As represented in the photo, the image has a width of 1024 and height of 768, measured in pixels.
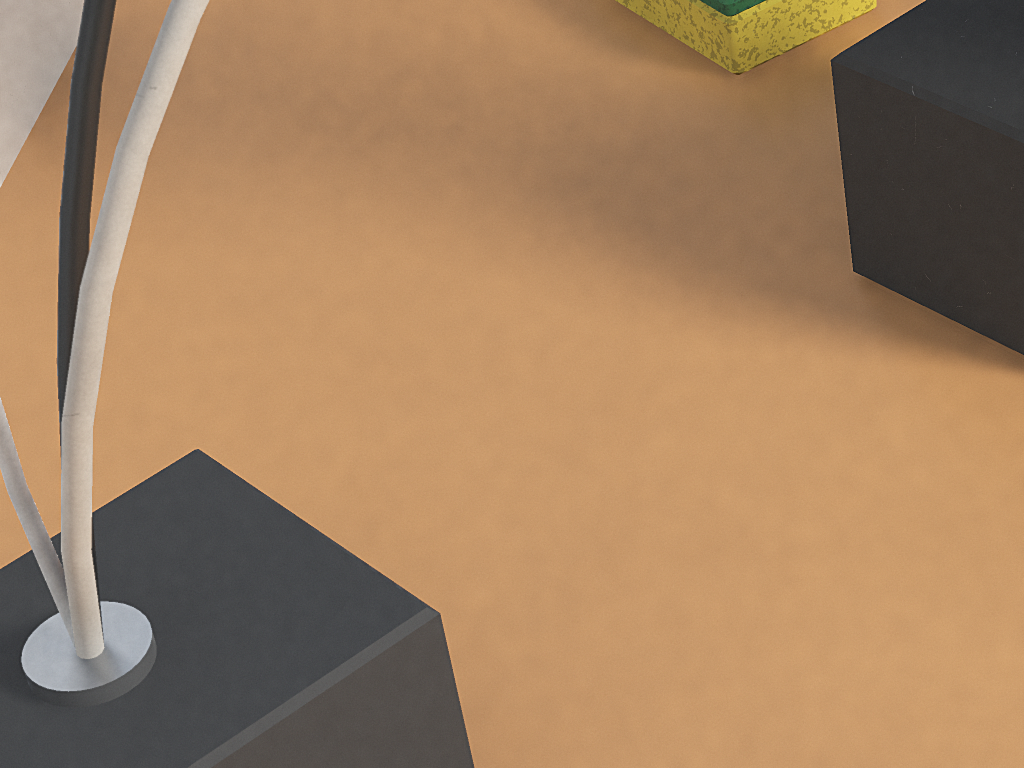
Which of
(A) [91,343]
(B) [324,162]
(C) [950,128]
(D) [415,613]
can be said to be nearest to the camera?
(A) [91,343]

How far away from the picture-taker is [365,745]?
2.291ft

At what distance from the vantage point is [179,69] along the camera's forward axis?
1.945ft

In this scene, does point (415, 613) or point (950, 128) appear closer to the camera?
point (415, 613)

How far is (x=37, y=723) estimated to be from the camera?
2.250ft

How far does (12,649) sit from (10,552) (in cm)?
14.6

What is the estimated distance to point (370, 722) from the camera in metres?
0.70

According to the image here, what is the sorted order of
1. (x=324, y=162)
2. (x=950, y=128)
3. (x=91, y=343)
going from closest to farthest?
(x=91, y=343)
(x=950, y=128)
(x=324, y=162)

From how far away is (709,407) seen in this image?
2.803 feet

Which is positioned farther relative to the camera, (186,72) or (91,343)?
(186,72)

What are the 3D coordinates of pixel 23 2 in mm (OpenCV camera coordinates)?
(-162, -127, 1027)

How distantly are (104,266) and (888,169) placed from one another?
308mm

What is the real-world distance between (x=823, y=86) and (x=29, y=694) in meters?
0.39

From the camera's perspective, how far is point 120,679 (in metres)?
0.69

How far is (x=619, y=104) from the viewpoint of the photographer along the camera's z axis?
98.8 centimetres

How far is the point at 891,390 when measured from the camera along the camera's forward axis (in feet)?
2.78

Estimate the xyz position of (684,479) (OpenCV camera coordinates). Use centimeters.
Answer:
(4.6, 2.6, 83.1)

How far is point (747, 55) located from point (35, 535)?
377 mm

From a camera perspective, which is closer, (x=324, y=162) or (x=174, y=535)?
(x=174, y=535)

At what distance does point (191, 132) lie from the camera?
1015 millimetres

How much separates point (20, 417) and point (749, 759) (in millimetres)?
268

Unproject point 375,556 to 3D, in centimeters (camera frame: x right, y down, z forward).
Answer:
(-3.6, 4.6, 82.5)

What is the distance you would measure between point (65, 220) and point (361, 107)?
382 mm
